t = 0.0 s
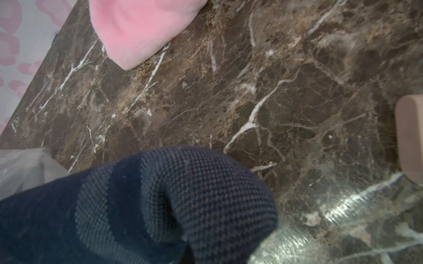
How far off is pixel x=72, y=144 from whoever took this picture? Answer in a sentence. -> In this image, the depth of pixel x=72, y=144 is roughly 11.2 inches.
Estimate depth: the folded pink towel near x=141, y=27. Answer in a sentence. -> The camera's distance to the folded pink towel near x=141, y=27 comes out to 7.5 inches.
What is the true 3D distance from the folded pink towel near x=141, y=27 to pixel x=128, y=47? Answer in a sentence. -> In the real scene, the folded pink towel near x=141, y=27 and pixel x=128, y=47 are separated by 1.2 inches, point to point.
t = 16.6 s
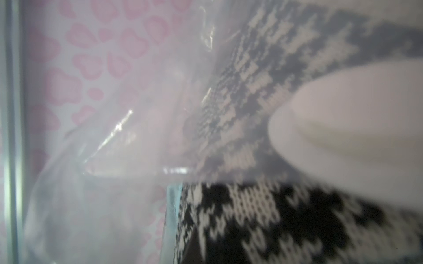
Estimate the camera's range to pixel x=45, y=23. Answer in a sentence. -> The photo places pixel x=45, y=23 at a depth of 13.5 inches.
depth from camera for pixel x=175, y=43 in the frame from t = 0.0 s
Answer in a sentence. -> The camera is separated from pixel x=175, y=43 in the frame from t = 0.0 s by 8.6 inches.
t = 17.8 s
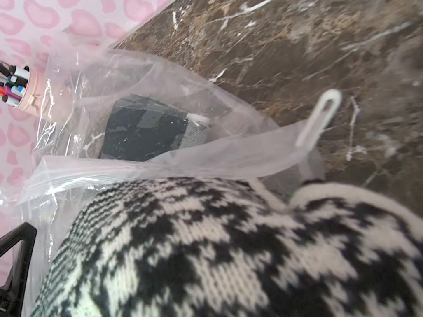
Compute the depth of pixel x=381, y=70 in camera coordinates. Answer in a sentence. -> The camera's distance to pixel x=381, y=70 comes out to 11.3 inches.
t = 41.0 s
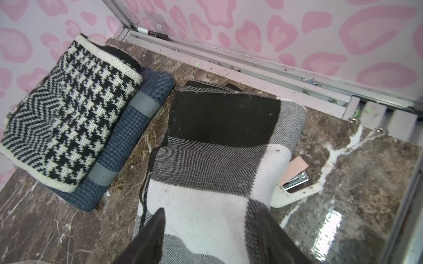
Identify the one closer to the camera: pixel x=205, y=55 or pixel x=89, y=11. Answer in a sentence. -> Between pixel x=205, y=55 and pixel x=89, y=11, the one closer to the camera is pixel x=205, y=55.
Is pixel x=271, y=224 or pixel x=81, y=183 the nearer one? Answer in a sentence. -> From the camera's viewpoint, the closer of pixel x=271, y=224 and pixel x=81, y=183 is pixel x=271, y=224.
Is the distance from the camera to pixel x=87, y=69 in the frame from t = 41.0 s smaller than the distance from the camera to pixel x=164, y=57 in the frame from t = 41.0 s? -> Yes.
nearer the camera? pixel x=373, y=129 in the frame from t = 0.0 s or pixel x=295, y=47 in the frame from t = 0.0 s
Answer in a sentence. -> Comparing pixel x=373, y=129 in the frame from t = 0.0 s with pixel x=295, y=47 in the frame from t = 0.0 s, the nearer to the camera is pixel x=373, y=129 in the frame from t = 0.0 s.
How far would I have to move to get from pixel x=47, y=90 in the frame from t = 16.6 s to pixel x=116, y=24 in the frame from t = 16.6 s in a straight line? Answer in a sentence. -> The direct distance between pixel x=47, y=90 in the frame from t = 16.6 s and pixel x=116, y=24 in the frame from t = 16.6 s works out to 9.3 inches.
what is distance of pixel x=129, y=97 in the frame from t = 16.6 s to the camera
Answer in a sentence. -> The camera sees pixel x=129, y=97 in the frame from t = 16.6 s at a depth of 17.9 inches.
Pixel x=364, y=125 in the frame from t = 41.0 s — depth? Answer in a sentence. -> Relative to the camera, pixel x=364, y=125 in the frame from t = 41.0 s sits at a depth of 7.6 inches.
